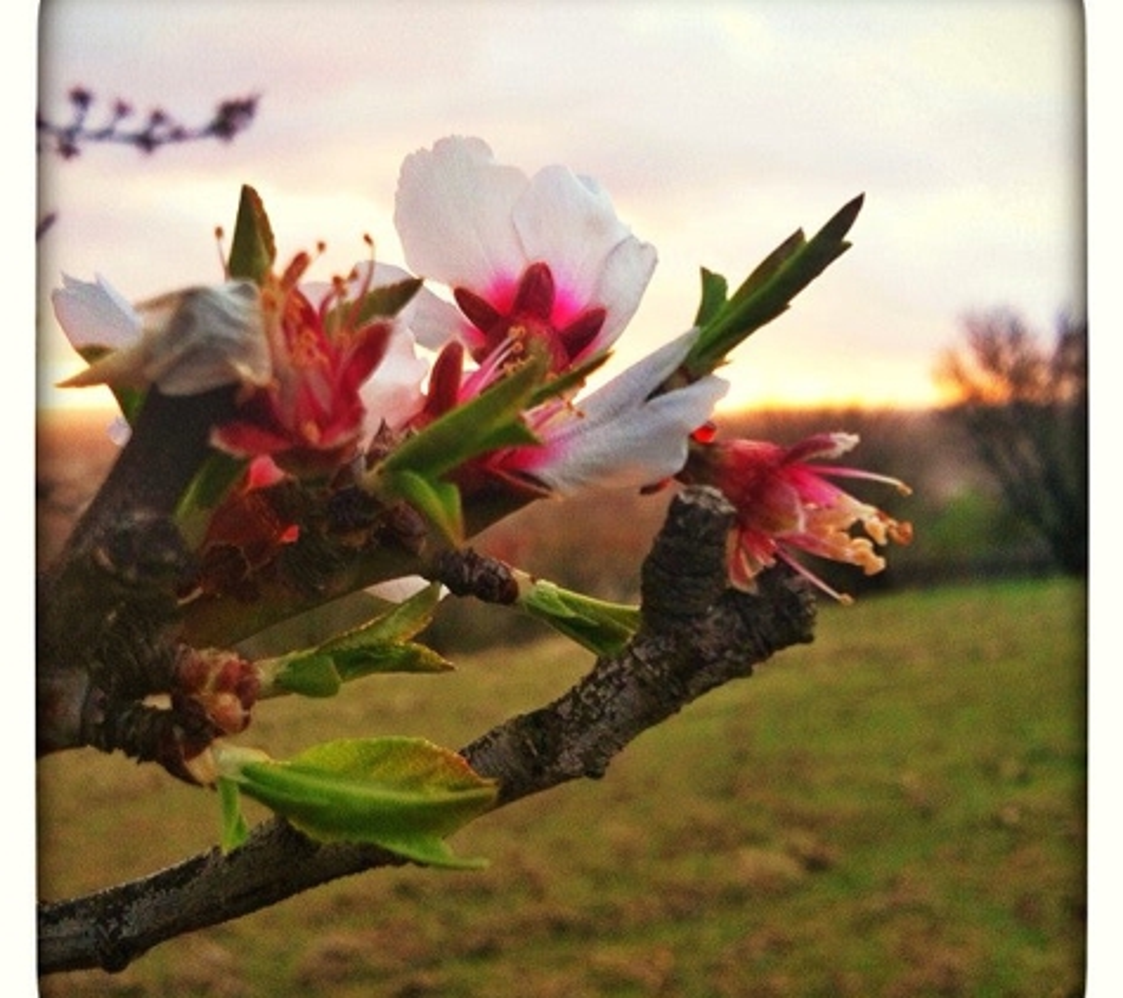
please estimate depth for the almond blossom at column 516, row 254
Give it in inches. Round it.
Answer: The depth is 15 inches.
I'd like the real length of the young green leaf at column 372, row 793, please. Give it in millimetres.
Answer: Around 34 millimetres, longest side.
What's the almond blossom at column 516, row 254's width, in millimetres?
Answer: Maybe 35 millimetres.
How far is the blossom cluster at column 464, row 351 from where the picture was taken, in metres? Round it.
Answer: 0.36 metres from the camera.
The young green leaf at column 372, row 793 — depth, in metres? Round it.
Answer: About 0.35 metres from the camera.
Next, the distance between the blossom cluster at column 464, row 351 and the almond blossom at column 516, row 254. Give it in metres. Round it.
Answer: Around 0.02 metres, point to point.
